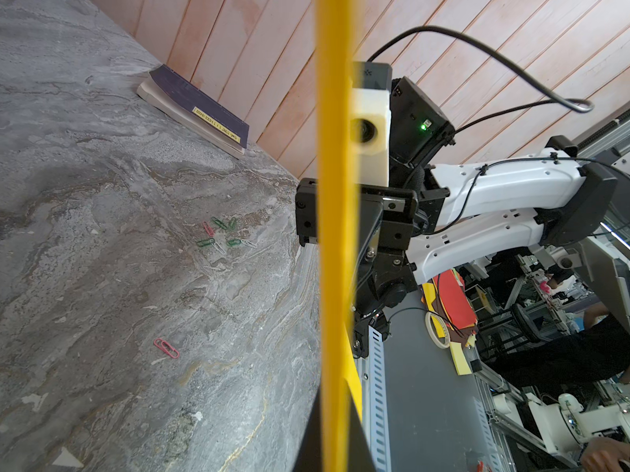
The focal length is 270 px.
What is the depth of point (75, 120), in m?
0.34
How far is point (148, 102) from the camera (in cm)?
43.5
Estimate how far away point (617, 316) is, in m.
0.58
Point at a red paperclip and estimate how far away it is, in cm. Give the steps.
Location: (160, 343)
Opposite edges: (155, 339), (178, 356)
Apparent span = √((178 - 155)² + (356 - 339)²) = 29 px
Actual span ≈ 2.8 cm
Distance from the camera = focal length × actual span / apparent span = 270 × 2.8 / 29 = 26.1 cm
